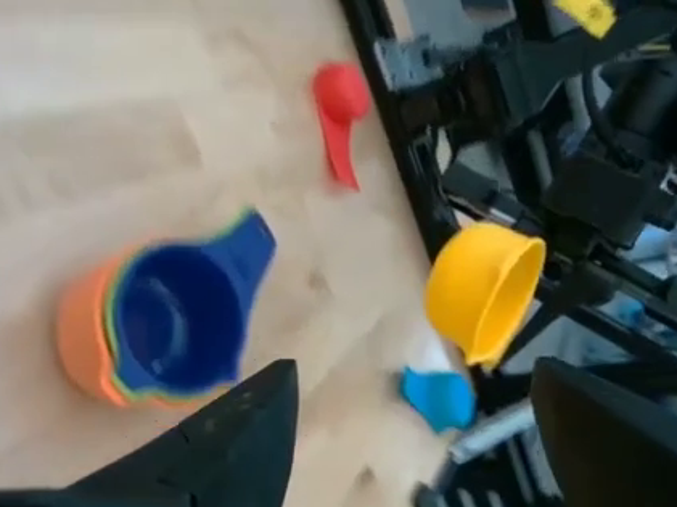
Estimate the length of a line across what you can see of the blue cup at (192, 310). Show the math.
True size ≈ 7.6 cm
Endpoints: (192, 243), (192, 395)
Size in the image = 395 − 243 = 152 px
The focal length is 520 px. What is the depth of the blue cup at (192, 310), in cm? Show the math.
Depth = focal length × true size / size in the image = 520 × 7.6 / 152 = 26.0 cm
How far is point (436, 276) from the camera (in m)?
0.27
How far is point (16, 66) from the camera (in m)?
0.27
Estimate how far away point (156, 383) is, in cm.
24.0
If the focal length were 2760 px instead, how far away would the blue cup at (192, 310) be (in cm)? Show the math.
Depth = focal length × true size / size in the image = 2760 × 7.6 / 152 = 138.0 cm
